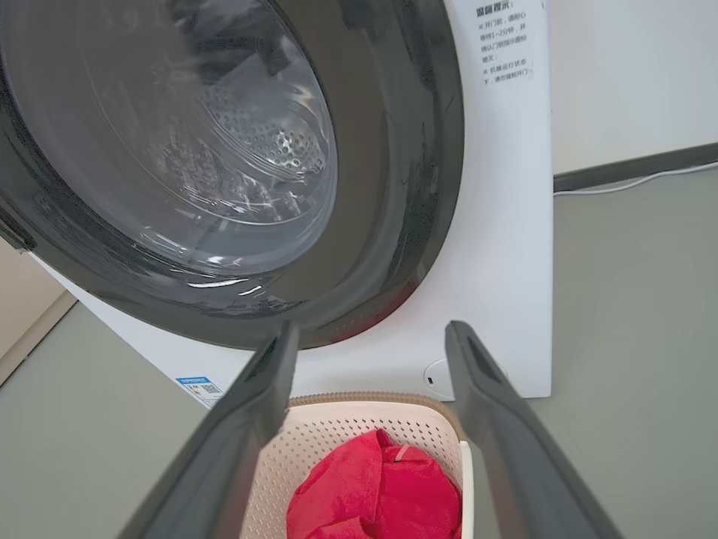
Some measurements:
Prompt: i need the depth for point (23, 180)
Response: about 13.7 inches

Prompt: Does the gap between the lens and point (680, 504) exceed 30 inches?
Response: nope

Prompt: Estimate the distance from the camera to point (417, 318).
Response: about 15.5 inches

Prompt: Estimate how far from the lens point (15, 186) is.
Response: about 13.8 inches

Prompt: what is distance of point (515, 319) to the camera
Response: about 14.6 inches

